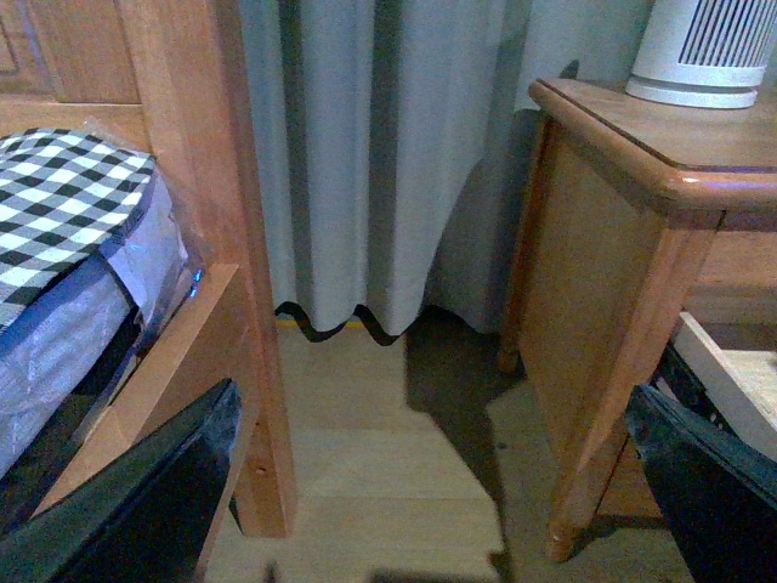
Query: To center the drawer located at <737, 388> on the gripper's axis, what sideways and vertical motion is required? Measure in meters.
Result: 0.22 m right, 0.14 m down
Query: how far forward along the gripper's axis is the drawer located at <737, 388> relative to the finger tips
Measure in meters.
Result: 0.17 m
